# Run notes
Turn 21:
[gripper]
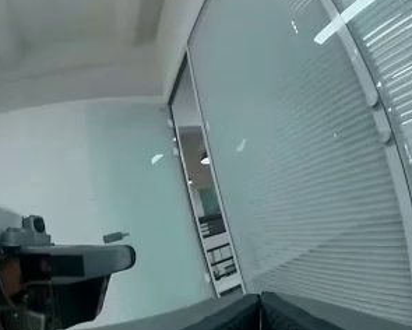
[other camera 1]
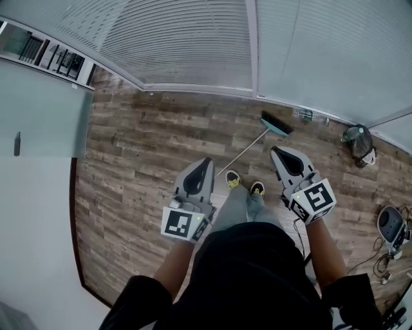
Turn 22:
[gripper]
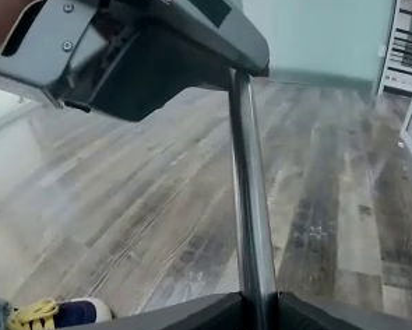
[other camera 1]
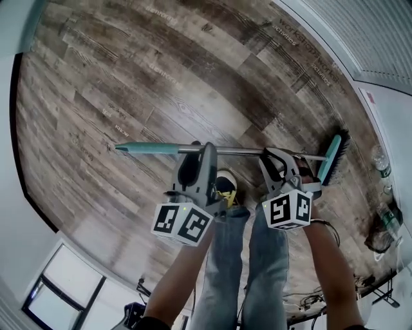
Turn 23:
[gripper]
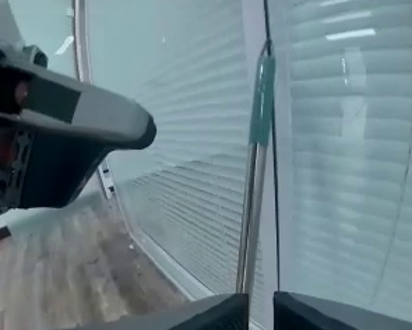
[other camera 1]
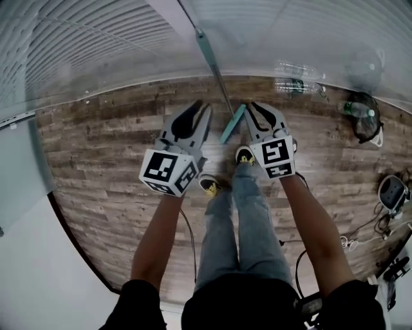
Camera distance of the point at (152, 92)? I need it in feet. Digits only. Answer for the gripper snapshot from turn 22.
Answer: 0.5
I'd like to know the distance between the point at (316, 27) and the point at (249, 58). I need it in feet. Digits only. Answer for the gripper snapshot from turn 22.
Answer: 6.0
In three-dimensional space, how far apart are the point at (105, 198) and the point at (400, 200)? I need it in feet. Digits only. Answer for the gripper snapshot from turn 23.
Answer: 7.7
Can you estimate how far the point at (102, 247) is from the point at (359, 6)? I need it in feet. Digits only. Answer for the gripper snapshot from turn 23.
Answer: 5.0
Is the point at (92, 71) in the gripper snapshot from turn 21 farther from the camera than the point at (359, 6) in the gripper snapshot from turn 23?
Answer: Yes.
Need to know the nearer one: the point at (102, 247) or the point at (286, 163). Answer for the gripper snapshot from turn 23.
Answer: point at (286, 163)
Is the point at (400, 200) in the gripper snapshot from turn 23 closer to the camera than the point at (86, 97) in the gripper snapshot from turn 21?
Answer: Yes.
